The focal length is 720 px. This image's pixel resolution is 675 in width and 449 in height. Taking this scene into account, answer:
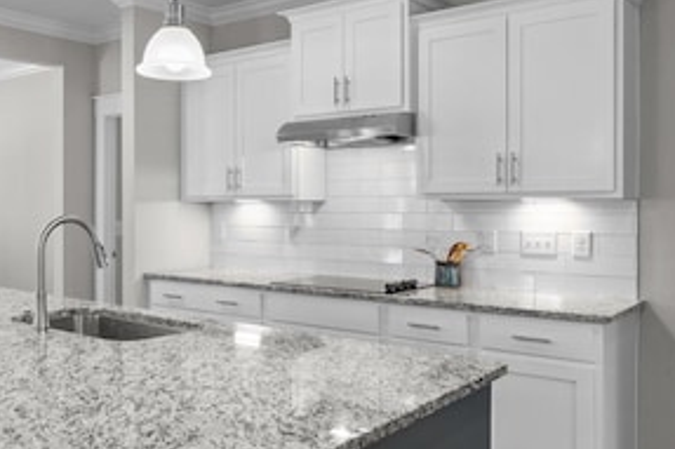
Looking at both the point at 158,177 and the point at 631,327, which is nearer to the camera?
the point at 631,327

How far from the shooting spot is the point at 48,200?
647 centimetres

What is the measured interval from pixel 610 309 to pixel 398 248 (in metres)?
1.29

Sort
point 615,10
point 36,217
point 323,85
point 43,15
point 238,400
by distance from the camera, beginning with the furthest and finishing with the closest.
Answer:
point 36,217
point 43,15
point 323,85
point 615,10
point 238,400

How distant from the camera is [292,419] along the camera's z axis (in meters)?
1.40

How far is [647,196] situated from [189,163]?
2702mm

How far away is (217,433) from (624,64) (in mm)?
2653

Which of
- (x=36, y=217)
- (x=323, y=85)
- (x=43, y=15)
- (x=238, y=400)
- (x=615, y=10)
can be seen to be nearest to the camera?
(x=238, y=400)

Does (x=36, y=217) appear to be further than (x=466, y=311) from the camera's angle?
Yes

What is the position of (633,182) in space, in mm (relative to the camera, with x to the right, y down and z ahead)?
(1297, -189, 3395)

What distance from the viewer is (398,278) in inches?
162

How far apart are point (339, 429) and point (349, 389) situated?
287mm

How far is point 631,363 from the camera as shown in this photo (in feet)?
11.2

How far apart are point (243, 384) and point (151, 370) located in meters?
0.27

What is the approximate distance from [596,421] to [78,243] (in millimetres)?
3926

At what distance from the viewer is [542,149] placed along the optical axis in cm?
342

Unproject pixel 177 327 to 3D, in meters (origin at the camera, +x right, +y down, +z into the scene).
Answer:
(-0.56, 0.36, 2.44)

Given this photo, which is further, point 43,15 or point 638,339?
point 43,15

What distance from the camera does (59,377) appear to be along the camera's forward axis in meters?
1.69

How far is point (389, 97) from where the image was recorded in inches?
149

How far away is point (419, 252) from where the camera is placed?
4.04 meters

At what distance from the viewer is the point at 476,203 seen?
390 cm

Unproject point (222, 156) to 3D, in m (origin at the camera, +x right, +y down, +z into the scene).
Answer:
(-0.75, -0.44, 4.56)
